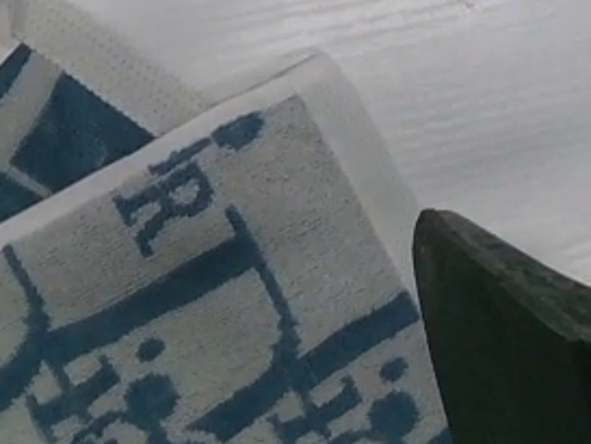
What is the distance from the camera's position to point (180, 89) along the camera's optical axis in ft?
0.721

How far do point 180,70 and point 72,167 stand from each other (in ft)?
0.126

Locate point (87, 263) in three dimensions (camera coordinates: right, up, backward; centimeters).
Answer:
(-5.5, -1.1, -22.0)

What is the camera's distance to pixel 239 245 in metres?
0.225

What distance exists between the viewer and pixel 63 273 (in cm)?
22.0

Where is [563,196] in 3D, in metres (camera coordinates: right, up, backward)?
(0.075, 0.008, -0.245)

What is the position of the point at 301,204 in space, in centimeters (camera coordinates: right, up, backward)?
(0.1, 0.5, -22.9)

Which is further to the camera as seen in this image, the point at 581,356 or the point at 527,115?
the point at 527,115

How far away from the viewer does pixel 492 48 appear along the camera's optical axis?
9.23 inches

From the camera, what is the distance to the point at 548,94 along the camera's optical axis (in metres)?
0.239

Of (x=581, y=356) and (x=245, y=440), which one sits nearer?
(x=581, y=356)

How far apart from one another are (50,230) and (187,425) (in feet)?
0.208

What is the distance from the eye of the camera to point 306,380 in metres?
0.234

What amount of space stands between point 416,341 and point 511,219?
0.043 meters

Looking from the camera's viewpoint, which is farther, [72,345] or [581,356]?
[72,345]

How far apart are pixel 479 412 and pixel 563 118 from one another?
138 millimetres

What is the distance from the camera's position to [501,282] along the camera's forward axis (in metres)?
0.112

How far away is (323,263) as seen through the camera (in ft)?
0.762

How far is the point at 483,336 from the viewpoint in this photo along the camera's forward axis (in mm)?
121

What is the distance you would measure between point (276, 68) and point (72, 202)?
0.065 metres

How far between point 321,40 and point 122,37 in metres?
0.053
